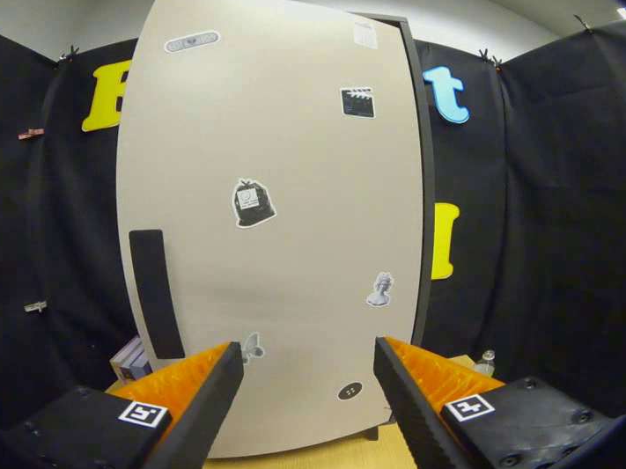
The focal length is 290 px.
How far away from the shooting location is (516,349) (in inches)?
35.20

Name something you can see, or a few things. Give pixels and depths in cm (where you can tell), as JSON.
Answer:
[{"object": "shoe cabinet", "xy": [272, 229]}, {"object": "dark vertical handle", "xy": [156, 293]}, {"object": "small clear bottle", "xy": [486, 362]}, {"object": "small box", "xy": [131, 361], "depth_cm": 47.0}]

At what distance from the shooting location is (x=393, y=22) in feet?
1.04

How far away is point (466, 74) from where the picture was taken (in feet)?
2.89

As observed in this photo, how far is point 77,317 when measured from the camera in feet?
2.38

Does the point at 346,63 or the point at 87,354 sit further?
the point at 87,354

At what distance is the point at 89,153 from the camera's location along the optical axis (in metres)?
0.74

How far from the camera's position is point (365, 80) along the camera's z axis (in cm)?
31.3

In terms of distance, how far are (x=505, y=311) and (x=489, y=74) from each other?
3.822 ft

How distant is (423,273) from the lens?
1.258 ft

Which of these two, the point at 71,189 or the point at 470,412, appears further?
the point at 71,189

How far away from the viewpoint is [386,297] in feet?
1.22

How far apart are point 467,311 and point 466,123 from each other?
33.98 inches

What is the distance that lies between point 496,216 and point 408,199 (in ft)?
2.85

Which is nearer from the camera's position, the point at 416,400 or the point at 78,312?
the point at 416,400

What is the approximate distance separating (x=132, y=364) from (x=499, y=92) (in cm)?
160.2

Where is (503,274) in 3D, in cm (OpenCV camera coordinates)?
(78.1, 19.9, 99.4)

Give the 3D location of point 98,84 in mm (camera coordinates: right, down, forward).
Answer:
(-808, -641, 712)
